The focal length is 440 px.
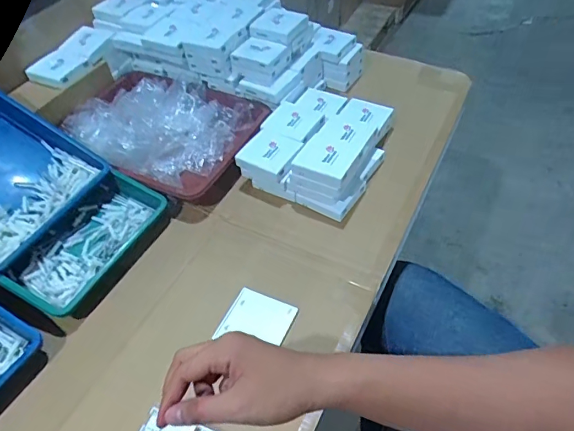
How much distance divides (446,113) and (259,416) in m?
0.805

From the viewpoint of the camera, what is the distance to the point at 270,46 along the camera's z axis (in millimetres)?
774

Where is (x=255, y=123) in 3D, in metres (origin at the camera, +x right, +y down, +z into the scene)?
(-0.060, -0.173, 0.823)

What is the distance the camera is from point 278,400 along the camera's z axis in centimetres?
35.3

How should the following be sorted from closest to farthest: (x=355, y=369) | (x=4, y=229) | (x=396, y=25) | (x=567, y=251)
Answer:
1. (x=355, y=369)
2. (x=4, y=229)
3. (x=567, y=251)
4. (x=396, y=25)

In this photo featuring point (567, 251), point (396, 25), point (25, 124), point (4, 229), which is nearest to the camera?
point (4, 229)

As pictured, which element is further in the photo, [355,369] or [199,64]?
[199,64]

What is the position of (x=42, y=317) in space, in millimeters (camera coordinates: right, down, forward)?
(-327, 136, 585)

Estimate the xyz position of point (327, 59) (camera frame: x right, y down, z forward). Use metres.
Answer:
(0.079, -0.305, 0.858)

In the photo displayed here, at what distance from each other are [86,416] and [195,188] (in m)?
0.377

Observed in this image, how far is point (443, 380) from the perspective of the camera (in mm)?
368

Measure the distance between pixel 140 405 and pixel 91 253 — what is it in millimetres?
233

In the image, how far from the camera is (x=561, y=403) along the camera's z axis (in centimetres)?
34.9

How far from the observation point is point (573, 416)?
1.138 ft

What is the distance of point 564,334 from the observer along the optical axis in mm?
1304

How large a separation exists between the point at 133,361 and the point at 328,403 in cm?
33.4

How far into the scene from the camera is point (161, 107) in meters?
0.790

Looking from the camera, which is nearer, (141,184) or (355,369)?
(355,369)

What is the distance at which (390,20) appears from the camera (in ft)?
6.613

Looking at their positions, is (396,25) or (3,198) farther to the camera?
(396,25)

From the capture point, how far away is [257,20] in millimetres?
813

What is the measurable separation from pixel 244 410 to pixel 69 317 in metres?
0.363

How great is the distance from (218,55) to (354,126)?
0.899 feet
